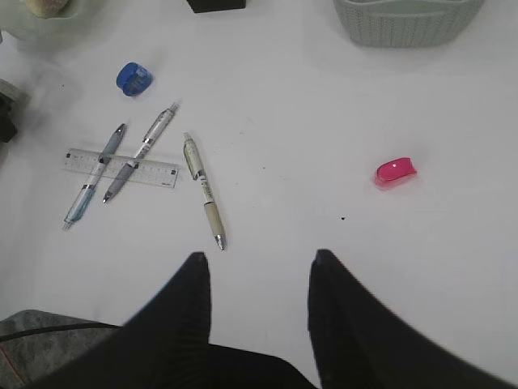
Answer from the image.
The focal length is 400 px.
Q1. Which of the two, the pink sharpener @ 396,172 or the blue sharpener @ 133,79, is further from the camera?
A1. The blue sharpener

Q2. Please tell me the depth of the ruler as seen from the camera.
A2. 48.6 cm

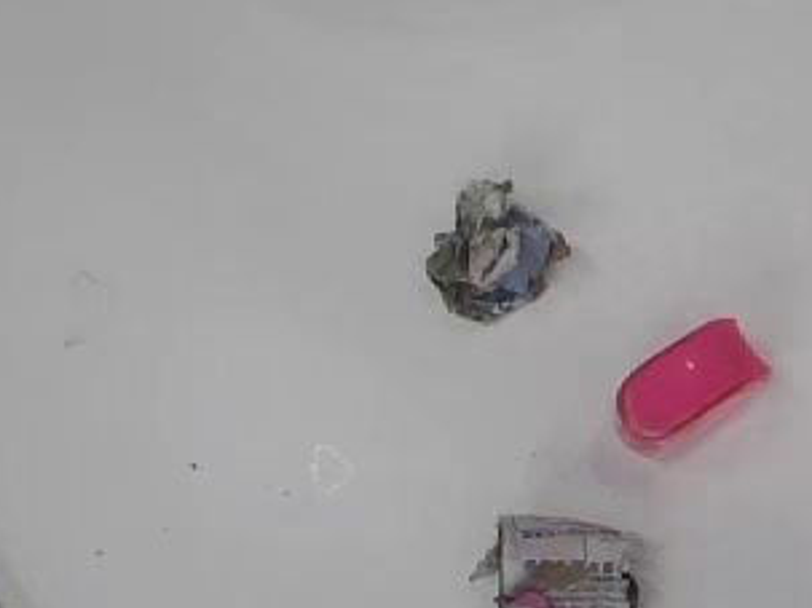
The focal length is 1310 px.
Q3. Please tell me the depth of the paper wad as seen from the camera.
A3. 31.4 cm

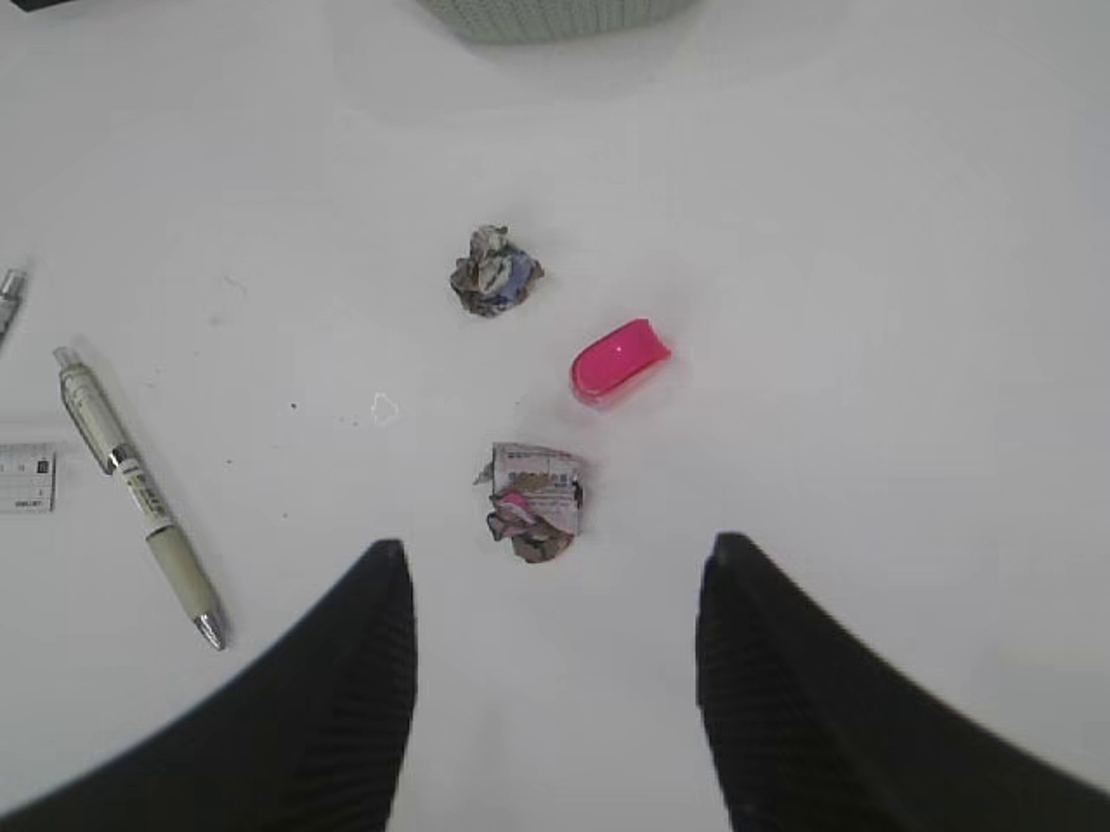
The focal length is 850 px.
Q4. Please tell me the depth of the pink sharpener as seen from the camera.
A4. 31.3 cm

